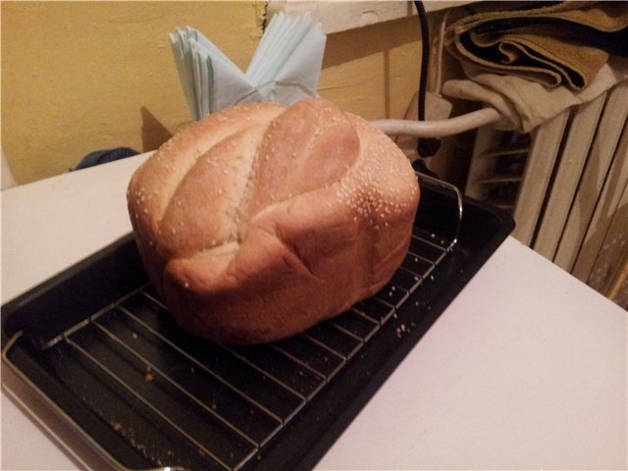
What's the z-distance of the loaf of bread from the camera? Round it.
0.60 meters

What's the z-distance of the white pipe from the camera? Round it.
0.94 meters

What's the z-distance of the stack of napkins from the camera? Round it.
0.79 meters

